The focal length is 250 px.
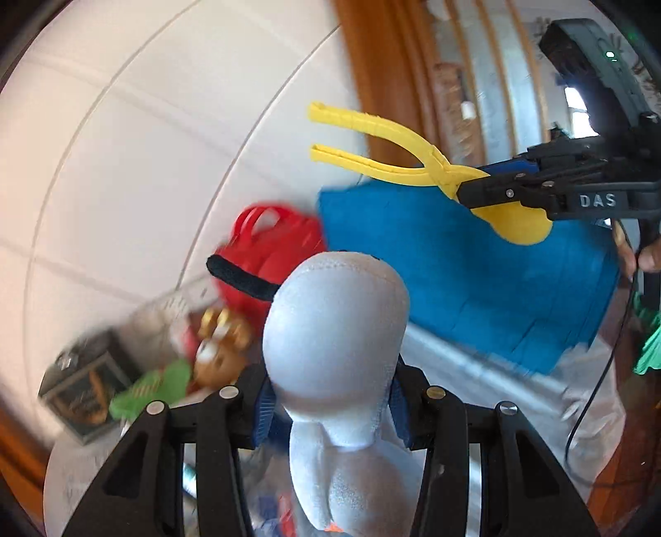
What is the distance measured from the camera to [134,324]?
1.559 ft

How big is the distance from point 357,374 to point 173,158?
1.985 feet

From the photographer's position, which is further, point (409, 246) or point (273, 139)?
point (273, 139)

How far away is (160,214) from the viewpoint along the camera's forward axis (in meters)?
0.473

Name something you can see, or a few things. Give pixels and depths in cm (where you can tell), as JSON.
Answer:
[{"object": "blue felt bag", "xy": [467, 281], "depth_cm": 34.0}, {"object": "brown plush", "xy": [219, 351], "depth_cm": 43.2}, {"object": "dark box", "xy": [83, 384]}, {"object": "green toy", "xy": [153, 388], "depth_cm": 37.5}, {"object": "grey plush toy", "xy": [337, 331], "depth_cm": 9.0}, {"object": "yellow clip", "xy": [446, 177]}]

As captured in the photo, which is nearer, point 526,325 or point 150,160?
point 526,325

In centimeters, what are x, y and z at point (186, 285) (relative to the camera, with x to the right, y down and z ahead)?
(-35.0, 1.3, 55.5)

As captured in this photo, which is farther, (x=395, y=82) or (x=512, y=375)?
(x=395, y=82)

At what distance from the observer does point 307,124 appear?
656 millimetres

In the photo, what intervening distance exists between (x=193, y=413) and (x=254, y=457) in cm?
35.4

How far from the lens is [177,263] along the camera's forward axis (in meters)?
0.529

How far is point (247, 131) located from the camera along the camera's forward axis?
553mm

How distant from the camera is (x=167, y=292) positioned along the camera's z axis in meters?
0.526

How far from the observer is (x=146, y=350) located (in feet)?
1.654

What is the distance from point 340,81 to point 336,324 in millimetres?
907

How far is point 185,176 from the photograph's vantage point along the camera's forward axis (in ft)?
1.605

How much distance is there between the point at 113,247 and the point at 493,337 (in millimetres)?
772

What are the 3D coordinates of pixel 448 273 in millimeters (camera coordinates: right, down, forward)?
(184, -10, 362)
